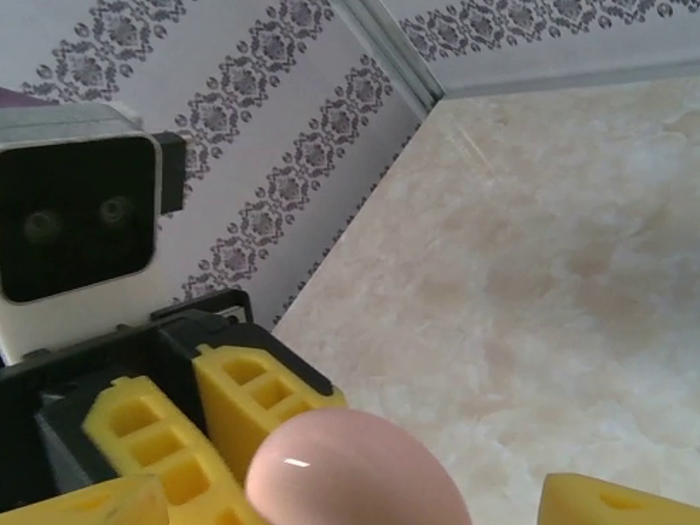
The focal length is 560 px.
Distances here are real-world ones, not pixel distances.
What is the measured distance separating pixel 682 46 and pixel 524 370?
1.139 ft

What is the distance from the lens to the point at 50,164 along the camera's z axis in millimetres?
127

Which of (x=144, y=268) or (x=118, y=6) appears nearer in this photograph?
(x=144, y=268)

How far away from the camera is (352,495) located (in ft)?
0.32

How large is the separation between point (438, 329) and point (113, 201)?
15.96 inches

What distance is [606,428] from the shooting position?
0.36 m

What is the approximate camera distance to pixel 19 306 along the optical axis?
0.14 meters

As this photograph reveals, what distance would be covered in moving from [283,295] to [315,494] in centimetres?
69.2

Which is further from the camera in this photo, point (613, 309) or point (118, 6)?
point (118, 6)

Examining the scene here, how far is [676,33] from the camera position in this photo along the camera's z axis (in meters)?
0.52

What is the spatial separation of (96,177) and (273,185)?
62.3 centimetres

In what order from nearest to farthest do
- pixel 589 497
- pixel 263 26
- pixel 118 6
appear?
pixel 589 497
pixel 118 6
pixel 263 26

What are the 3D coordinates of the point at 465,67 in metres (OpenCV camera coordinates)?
(0.153, -0.257, 0.750)

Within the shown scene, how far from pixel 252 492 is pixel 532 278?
40.7 centimetres

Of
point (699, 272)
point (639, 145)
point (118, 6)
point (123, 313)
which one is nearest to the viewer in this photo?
point (123, 313)

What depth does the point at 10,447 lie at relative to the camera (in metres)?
0.14

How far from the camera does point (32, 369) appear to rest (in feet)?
0.45

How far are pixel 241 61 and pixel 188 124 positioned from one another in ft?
0.34

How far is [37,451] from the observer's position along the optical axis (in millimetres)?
139

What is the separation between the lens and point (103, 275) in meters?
0.15

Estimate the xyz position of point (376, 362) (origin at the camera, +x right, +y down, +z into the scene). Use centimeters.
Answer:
(2.6, 9.7, 54.2)

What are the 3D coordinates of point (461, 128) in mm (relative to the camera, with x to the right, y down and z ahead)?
(138, -165, 699)
